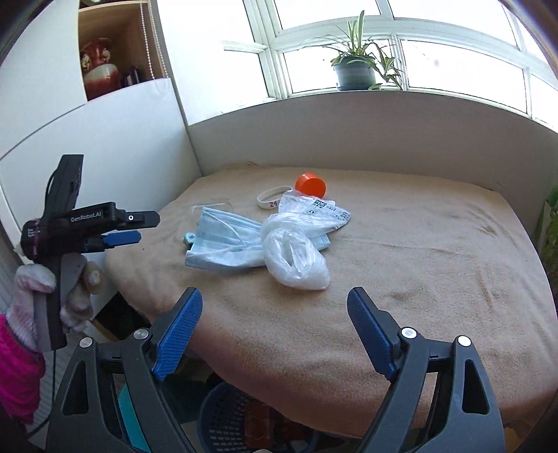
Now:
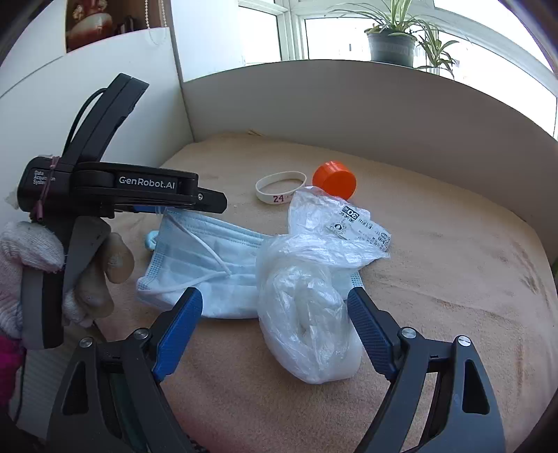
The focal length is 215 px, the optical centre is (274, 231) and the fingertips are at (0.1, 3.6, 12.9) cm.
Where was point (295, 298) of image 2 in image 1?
[283, 245]
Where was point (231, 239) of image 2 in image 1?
[244, 226]
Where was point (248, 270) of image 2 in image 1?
[257, 243]
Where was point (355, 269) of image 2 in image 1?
[322, 232]
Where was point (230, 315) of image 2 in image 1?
[248, 265]
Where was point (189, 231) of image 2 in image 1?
[218, 220]
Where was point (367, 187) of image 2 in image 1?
[336, 189]
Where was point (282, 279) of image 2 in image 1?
[274, 233]
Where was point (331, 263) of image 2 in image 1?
[302, 224]
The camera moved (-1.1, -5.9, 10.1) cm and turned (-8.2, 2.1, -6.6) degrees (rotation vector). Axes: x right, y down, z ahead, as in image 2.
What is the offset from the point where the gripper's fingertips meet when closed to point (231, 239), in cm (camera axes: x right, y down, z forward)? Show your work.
Match in image 1: (244, 226)
Lens distortion: small
Corrected for the turn = (244, 226) rotated by (8.2, -2.1, 6.6) degrees = (238, 191)
Shift in y = 191 - 239 = -48 px
Pixels from centre = 191 - 231 = -40 px
Depth = (focal length * move down - pixels from centre * move ahead) / shift = (215 * (-5.9) - (-40) * 10.1) / (-48) = (-1268.5 - (-404)) / (-48) = -864.5 / (-48) = 18.0 cm
Right of the camera = (x - centre x) * depth / focal length = (231 - 274) * 18.0 / 215 = -3.6 cm
Down from the camera = (y - centre y) * depth / focal length = (239 - 231) * 18.0 / 215 = 0.7 cm
From the fingertips = (right, down, depth) - fingertips = (-3.6, 0.7, 18.0) - (0.1, 3.6, 12.9) = (-3.7, -2.9, 5.1) cm
Between the fingers? no
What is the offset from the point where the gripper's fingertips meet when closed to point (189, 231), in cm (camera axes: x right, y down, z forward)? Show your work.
Match in image 1: (218, 220)
Lens distortion: small
Corrected for the turn = (218, 220) rotated by (8.2, -2.1, 6.6) degrees = (212, 181)
Shift in y = 181 - 231 = -50 px
Pixels from centre = 181 - 231 = -50 px
Depth = (focal length * move down - pixels from centre * move ahead) / shift = (215 * (-5.9) - (-50) * 10.1) / (-50) = (-1268.5 - (-505)) / (-50) = -763.5 / (-50) = 15.3 cm
Right of the camera ≈ -6.4 cm
Down from the camera ≈ 0.0 cm
From the fingertips = (right, down, depth) - fingertips = (-6.4, 0.0, 15.3) - (0.1, 3.6, 12.9) = (-6.5, -3.6, 2.4) cm
Between the fingers? no
